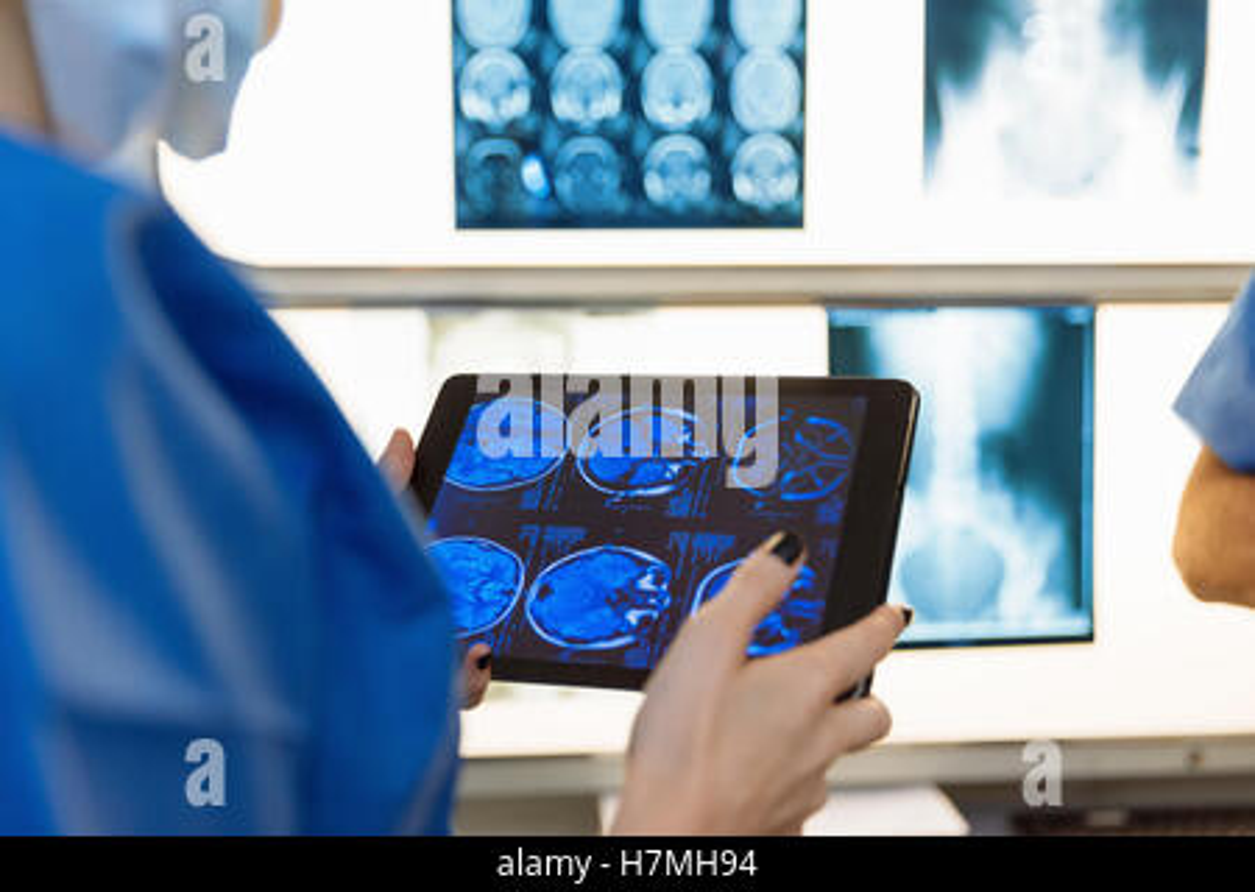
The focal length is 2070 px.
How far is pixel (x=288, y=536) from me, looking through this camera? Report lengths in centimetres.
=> 53.1 cm
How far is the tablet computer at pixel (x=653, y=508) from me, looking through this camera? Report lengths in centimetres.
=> 84.4 cm
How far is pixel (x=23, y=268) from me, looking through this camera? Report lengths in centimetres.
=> 50.2 cm
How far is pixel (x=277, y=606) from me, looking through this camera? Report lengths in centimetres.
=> 52.9 cm
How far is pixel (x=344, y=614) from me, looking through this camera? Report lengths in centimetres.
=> 55.4 cm
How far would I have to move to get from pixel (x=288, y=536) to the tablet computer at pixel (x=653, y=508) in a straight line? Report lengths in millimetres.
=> 328 mm
